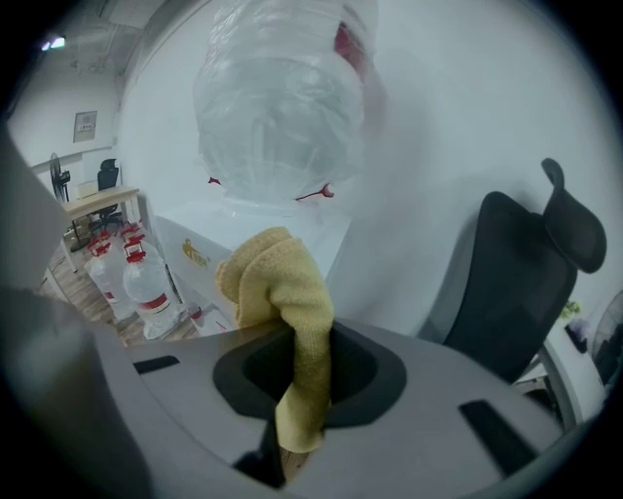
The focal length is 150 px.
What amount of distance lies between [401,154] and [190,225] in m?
0.387

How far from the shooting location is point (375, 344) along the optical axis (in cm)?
6.4

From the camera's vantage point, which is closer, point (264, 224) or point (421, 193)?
point (264, 224)

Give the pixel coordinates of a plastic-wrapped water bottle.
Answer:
(283, 98)

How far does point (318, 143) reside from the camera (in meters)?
0.137

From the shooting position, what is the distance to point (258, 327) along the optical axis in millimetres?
84

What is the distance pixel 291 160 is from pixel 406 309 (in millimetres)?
470

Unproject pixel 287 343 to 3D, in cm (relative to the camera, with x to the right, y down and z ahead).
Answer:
(-1.5, 5.8, 8.0)

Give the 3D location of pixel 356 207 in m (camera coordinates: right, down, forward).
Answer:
(0.102, -0.092, 0.327)

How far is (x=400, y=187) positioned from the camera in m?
0.282

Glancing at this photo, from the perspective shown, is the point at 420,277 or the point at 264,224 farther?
the point at 420,277

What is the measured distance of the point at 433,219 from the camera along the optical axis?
0.914 feet

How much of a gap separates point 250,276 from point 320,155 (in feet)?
0.465

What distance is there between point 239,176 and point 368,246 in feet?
1.011

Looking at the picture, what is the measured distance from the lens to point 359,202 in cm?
32.1

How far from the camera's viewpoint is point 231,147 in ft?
0.435

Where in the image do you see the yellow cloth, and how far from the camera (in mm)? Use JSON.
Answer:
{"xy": [285, 291], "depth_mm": 89}

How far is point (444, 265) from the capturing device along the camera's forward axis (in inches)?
11.84

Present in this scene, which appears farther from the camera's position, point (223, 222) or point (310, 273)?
point (223, 222)
